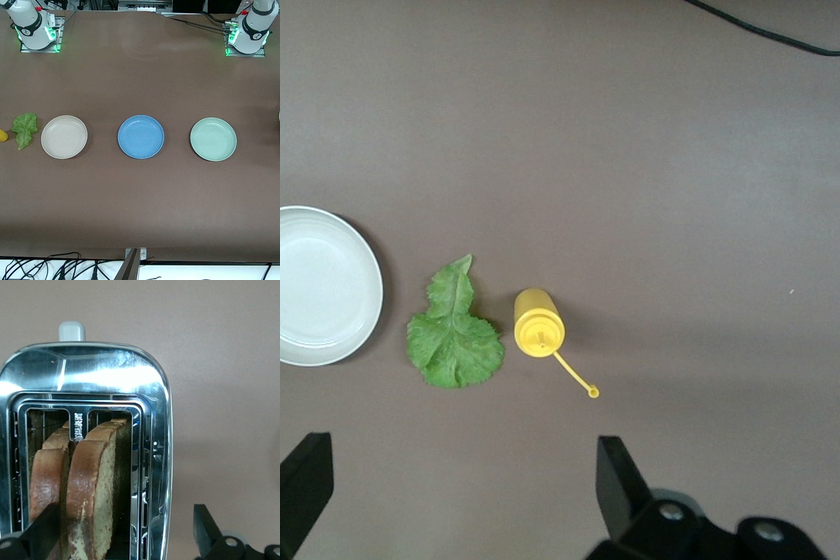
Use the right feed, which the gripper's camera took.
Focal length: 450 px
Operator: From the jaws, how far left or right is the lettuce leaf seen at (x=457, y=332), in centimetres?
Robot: left 3.7 centimeters
